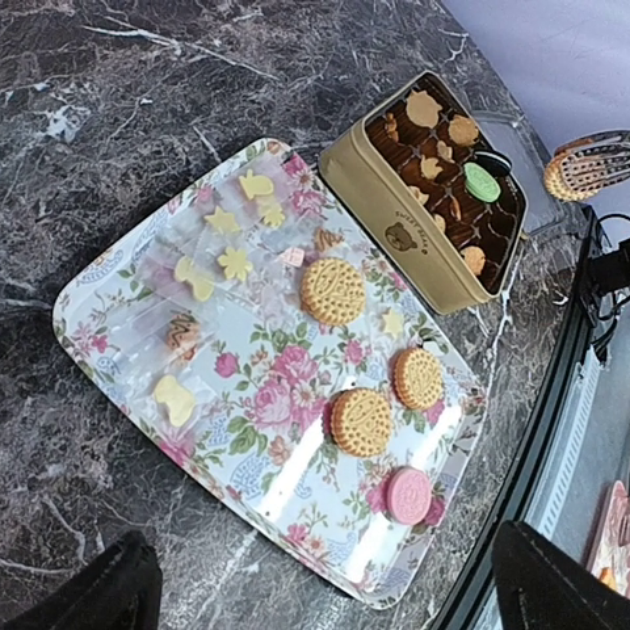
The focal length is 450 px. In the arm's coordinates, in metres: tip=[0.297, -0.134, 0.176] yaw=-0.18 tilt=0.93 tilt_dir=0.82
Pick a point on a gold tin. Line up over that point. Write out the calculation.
Gold tin: pixel (369, 167)
Where the gripper would land: (151, 498)
Offset right in the picture ≈ 0.124 m
Offset up in the picture ≈ 0.228 m
Picture right, in the arm's axes = (cos(yaw), sin(yaw)) = (cos(-0.18), sin(-0.18)) = (0.984, -0.179)
Picture up, in the arm's axes = (-sin(yaw), cos(yaw)) = (0.179, 0.984)
Move = offset right · picture right + offset up · picture up = 0.124 · (0.984, -0.179) + 0.228 · (0.179, 0.984) = (0.163, 0.202) m
Goal = tip + move = (0.297, -0.134) + (0.163, 0.202) = (0.460, 0.068) m
Length of the move = √(0.163² + 0.202²) = 0.260 m
Lined up before the move (within 0.02 m)? 0.260 ≥ 0.02, so no
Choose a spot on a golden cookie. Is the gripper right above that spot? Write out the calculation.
Golden cookie: pixel (334, 285)
Where the gripper would land: (151, 498)
Offset right in the picture ≈ 0.112 m
Offset up in the picture ≈ 0.141 m
Picture right, in the arm's axes = (cos(yaw), sin(yaw)) = (cos(-0.18), sin(-0.18)) = (0.984, -0.179)
Picture up, in the arm's axes = (-sin(yaw), cos(yaw)) = (0.179, 0.984)
Move = offset right · picture right + offset up · picture up = 0.112 · (0.984, -0.179) + 0.141 · (0.179, 0.984) = (0.135, 0.119) m
Goal = tip + move = (0.297, -0.134) + (0.135, 0.119) = (0.432, -0.015) m
Length of the move = √(0.135² + 0.119²) = 0.180 m
Lined up (within 0.02 m)? 0.180 ≥ 0.02, so no
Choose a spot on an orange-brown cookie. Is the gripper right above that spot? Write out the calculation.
Orange-brown cookie: pixel (418, 379)
Where the gripper would land: (151, 498)
Offset right in the picture ≈ 0.192 m
Offset up in the picture ≈ 0.083 m
Picture right, in the arm's axes = (cos(yaw), sin(yaw)) = (cos(-0.18), sin(-0.18)) = (0.984, -0.179)
Picture up, in the arm's axes = (-sin(yaw), cos(yaw)) = (0.179, 0.984)
Move = offset right · picture right + offset up · picture up = 0.192 · (0.984, -0.179) + 0.083 · (0.179, 0.984) = (0.204, 0.047) m
Goal = tip + move = (0.297, -0.134) + (0.204, 0.047) = (0.501, -0.087) m
Length of the move = √(0.204² + 0.047²) = 0.209 m
Lined up (within 0.02 m)? 0.209 ≥ 0.02, so no
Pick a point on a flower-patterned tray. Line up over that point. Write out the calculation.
Flower-patterned tray: pixel (267, 368)
Where the gripper would land: (151, 498)
Offset right in the picture ≈ 0.067 m
Offset up in the picture ≈ 0.080 m
Picture right, in the arm's axes = (cos(yaw), sin(yaw)) = (cos(-0.18), sin(-0.18)) = (0.984, -0.179)
Picture up, in the arm's axes = (-sin(yaw), cos(yaw)) = (0.179, 0.984)
Move = offset right · picture right + offset up · picture up = 0.067 · (0.984, -0.179) + 0.080 · (0.179, 0.984) = (0.080, 0.067) m
Goal = tip + move = (0.297, -0.134) + (0.080, 0.067) = (0.377, -0.067) m
Length of the move = √(0.080² + 0.067²) = 0.104 m
Lined up before the move (within 0.02 m)? 0.104 ≥ 0.02, so no
